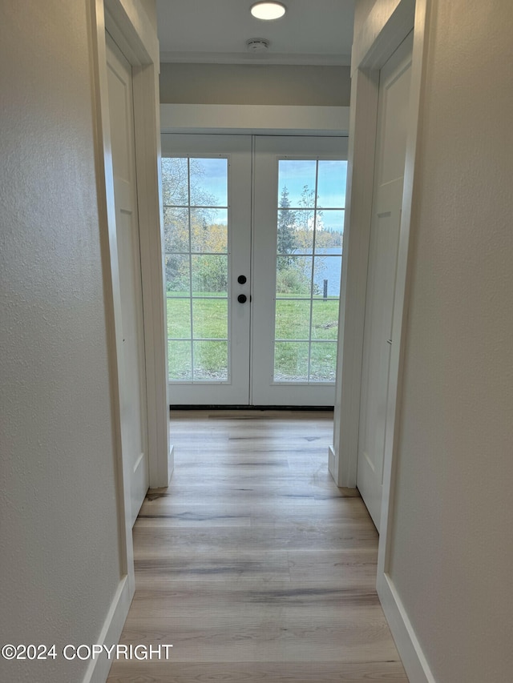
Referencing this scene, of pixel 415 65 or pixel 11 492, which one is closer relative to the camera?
pixel 11 492

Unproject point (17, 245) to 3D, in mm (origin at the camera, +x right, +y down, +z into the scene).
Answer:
(-456, -183, 853)

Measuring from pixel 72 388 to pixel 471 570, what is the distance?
3.37 ft

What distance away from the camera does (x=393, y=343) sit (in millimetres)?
1532

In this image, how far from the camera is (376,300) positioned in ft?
6.84

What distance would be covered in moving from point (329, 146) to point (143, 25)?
158 centimetres

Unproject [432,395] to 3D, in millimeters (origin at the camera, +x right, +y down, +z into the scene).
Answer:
(477, 145, 1211)

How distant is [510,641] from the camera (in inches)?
33.7

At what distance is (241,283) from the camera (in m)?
3.25

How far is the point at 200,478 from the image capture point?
248 centimetres

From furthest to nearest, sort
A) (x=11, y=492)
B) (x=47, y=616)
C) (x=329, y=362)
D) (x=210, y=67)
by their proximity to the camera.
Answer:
(x=329, y=362)
(x=210, y=67)
(x=47, y=616)
(x=11, y=492)

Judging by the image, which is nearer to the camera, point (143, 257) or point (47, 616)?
point (47, 616)

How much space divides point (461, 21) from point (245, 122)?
1.97m

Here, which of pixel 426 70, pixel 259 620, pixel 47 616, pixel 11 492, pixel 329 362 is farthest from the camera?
pixel 329 362

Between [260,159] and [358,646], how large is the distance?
2.77 metres

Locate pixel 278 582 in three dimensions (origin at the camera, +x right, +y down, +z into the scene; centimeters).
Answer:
(9, 94, 174)

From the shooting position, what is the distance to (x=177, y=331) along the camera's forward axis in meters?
3.32

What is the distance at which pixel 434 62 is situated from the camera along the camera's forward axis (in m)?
1.19

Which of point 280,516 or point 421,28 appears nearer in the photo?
point 421,28

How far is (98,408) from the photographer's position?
1296 mm

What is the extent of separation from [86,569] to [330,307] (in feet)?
8.16

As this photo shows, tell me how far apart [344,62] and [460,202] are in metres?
2.20

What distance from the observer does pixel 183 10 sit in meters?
2.23
